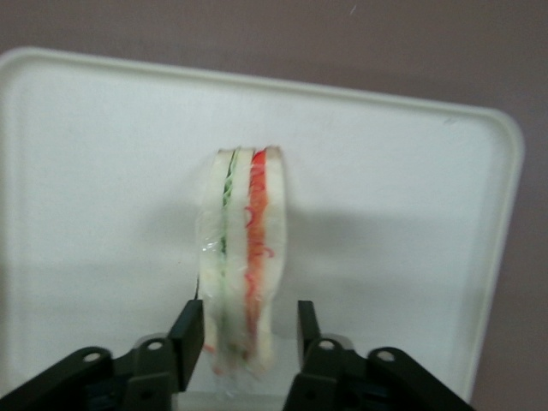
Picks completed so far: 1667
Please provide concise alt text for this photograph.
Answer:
A black two-fingered gripper is positioned near a plastic-wrapped item with layers of white, green and red on a pale tray.
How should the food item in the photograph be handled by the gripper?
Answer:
It should be grasped gently from both sides so that its soft layers are not crushed.
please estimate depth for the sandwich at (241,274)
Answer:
Looks like 19.6 cm.
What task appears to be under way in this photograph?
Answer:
The gripper appears to be either picking up an item of food or setting it down.
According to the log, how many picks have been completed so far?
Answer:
1667 picks
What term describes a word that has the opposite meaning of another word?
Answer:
An antonym
